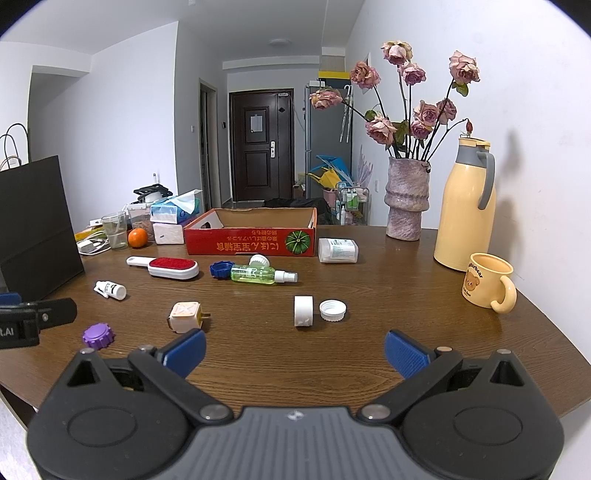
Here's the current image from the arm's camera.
Estimate how far from the lens the open red cardboard box at (x=252, y=236) is. Reply in plain English.
Looking through the camera, the open red cardboard box at (x=252, y=236) is about 63.7 cm away.
Which of these is closer to the viewer: the purple cap at (x=98, y=335) or the green spray bottle at (x=262, y=275)? Reply in plain English.
Measured from the camera, the closer of the purple cap at (x=98, y=335) and the green spray bottle at (x=262, y=275) is the purple cap.
How much depth separates the beige plug adapter at (x=185, y=316) from the point at (x=314, y=126)? Reply in plain English.
Behind the beige plug adapter at (x=185, y=316), at a greater camera distance, sits the point at (x=314, y=126), by 256.3 cm.
